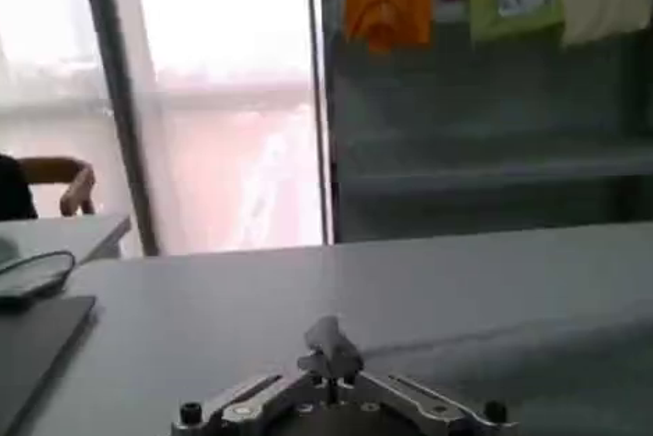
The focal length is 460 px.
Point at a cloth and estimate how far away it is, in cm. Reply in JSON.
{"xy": [607, 11], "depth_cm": 95.4}
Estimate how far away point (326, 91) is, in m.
0.920
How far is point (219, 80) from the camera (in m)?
1.559
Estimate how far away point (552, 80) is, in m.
1.348
